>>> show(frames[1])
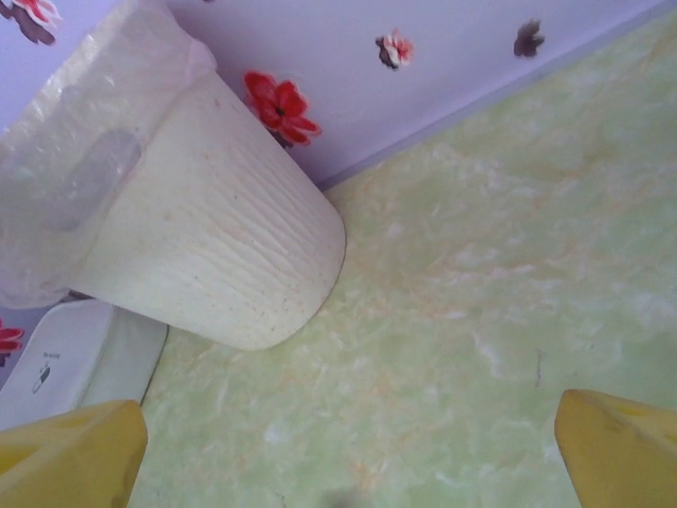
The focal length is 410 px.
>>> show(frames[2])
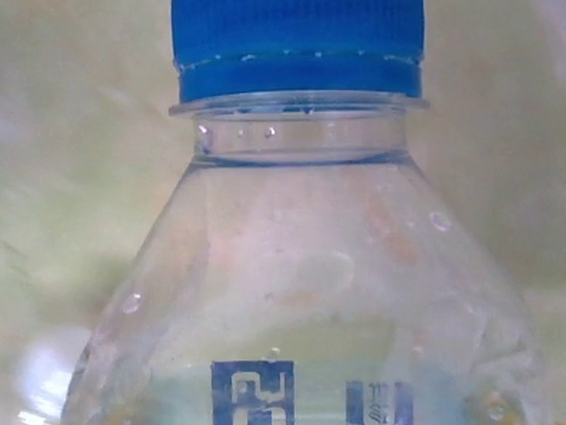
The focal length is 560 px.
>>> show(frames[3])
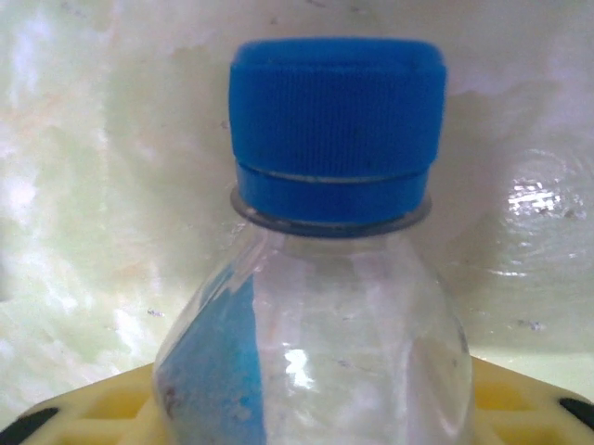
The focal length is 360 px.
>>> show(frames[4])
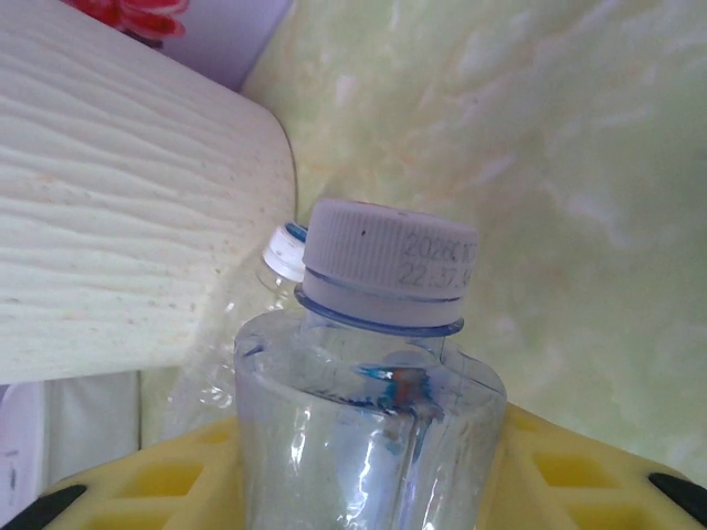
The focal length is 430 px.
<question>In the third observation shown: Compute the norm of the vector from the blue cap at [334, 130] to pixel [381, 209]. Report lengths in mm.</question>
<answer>21 mm</answer>
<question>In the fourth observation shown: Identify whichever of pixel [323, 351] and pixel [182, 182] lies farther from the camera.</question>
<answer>Pixel [182, 182]</answer>
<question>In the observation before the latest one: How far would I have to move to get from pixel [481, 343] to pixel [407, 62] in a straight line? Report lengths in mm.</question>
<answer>75 mm</answer>
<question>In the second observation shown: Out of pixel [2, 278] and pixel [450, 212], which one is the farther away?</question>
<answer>Pixel [2, 278]</answer>
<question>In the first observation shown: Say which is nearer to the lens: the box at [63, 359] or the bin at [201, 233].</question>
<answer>The bin</answer>
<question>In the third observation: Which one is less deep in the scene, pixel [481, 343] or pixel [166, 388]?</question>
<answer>Pixel [166, 388]</answer>
